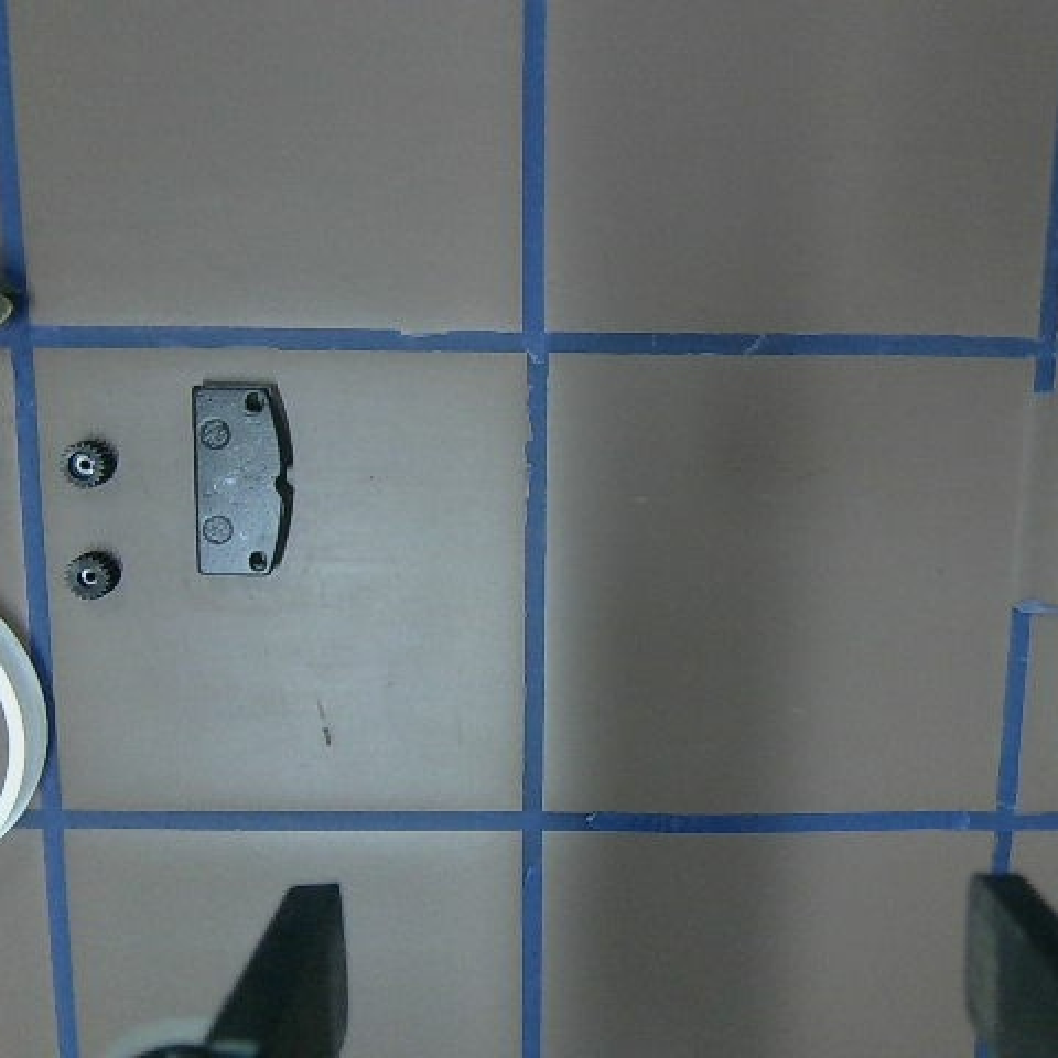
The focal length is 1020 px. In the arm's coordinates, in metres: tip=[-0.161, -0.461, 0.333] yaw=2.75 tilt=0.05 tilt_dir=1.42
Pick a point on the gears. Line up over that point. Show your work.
Gears: pixel (80, 463)
Spot straight below the gripper: (587, 542)
Gap right in the image: about -0.236 m
Gap up in the image: about 0.042 m
Image right, in the arm's axes = (cos(yaw), sin(yaw)) = (cos(2.75), sin(2.75)) = (-0.924, 0.382)
Image up, in the arm's axes = (-sin(yaw), cos(yaw)) = (-0.382, -0.924)
Move = gap right * image right + gap up * image up = -0.236 * (-0.924, 0.382) + 0.042 * (-0.382, -0.924) = (0.202, -0.129) m
Target = tip + move = (-0.161, -0.461) + (0.202, -0.129) = (0.041, -0.590) m
Length of the move = sqrt(0.202^2 + (-0.129)^2) = 0.240 m
Lined up before moving (within 0.02 m)? 0.240 >= 0.02, so no
